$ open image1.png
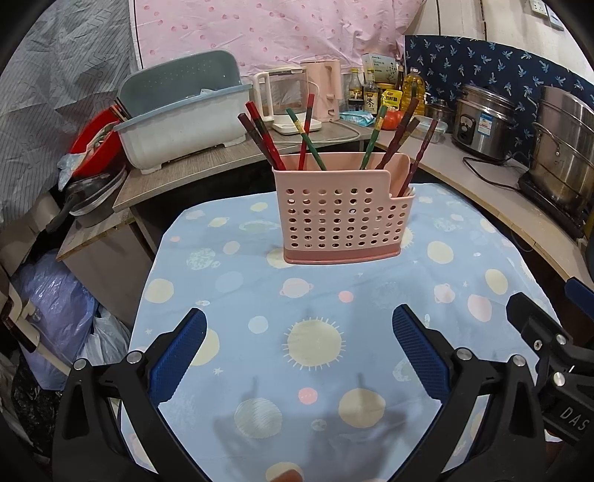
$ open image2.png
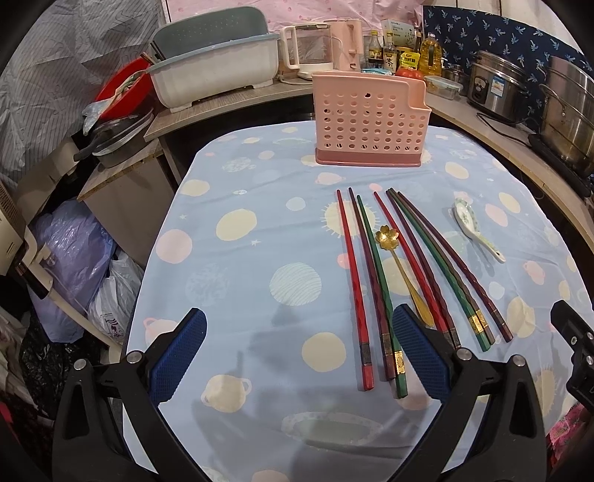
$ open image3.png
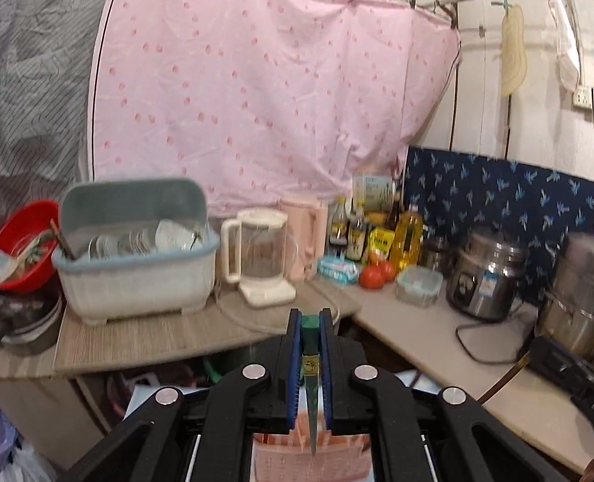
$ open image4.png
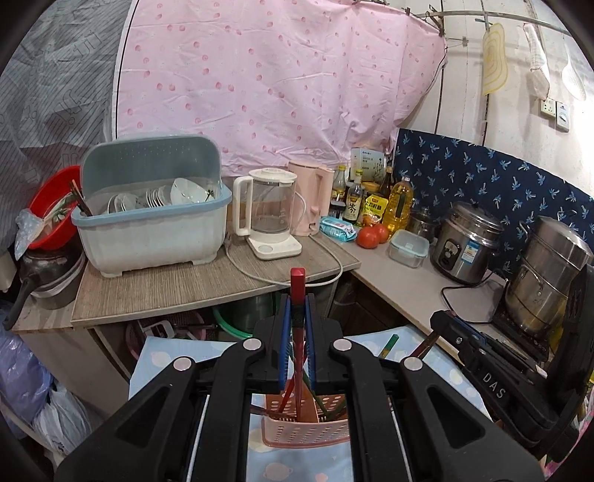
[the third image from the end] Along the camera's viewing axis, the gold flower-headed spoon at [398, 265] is 8.5 in out.
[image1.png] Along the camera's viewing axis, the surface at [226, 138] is 23.0 in out.
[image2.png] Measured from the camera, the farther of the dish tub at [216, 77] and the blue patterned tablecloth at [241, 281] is the dish tub.
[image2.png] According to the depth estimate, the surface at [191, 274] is 8.9 in from the camera.
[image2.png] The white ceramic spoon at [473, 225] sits 9.3 in from the camera.
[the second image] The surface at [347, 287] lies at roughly 8.1 in from the camera.
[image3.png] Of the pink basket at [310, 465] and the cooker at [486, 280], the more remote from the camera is the cooker.
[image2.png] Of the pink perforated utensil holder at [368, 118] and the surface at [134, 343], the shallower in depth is the surface at [134, 343].
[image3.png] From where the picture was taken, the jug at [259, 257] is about 29.8 in away.
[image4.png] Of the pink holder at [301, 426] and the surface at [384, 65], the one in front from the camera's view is the pink holder at [301, 426].
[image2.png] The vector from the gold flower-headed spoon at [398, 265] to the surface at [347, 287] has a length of 2.4 in.
